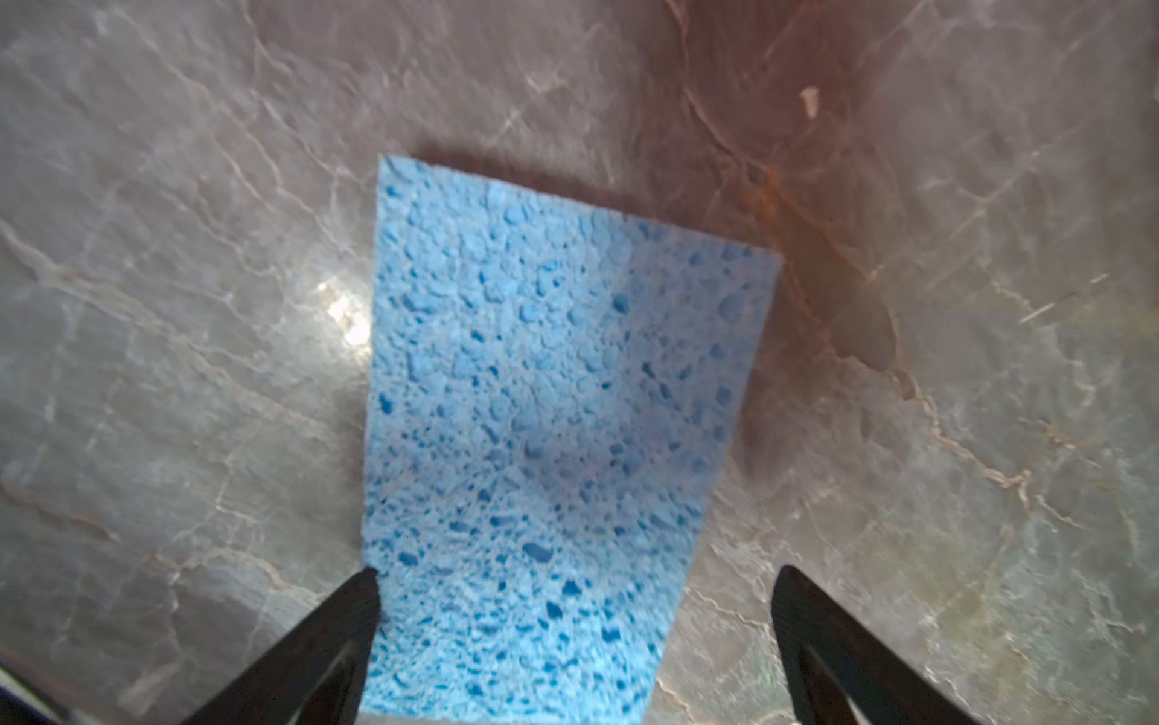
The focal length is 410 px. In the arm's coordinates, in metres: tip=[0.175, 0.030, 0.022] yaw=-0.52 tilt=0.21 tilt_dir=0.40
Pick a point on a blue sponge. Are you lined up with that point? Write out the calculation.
Blue sponge: pixel (550, 409)
Spot straight below the gripper: (570, 583)
Error right in the picture: about -0.003 m
Error up in the picture: about 0.042 m
Picture right, in the arm's axes = (cos(yaw), sin(yaw)) = (cos(-0.52), sin(-0.52)) = (0.868, -0.497)
Picture up, in the arm's axes = (-sin(yaw), cos(yaw)) = (0.497, 0.868)
Move = error right * picture right + error up * picture up = -0.003 * (0.868, -0.497) + 0.042 * (0.497, 0.868) = (0.018, 0.038) m
Goal = tip + move = (0.175, 0.030) + (0.018, 0.038) = (0.193, 0.068) m
Length of the move = sqrt(0.018^2 + 0.038^2) = 0.042 m
Lined up (within 0.02 m)? 0.042 >= 0.02, so no
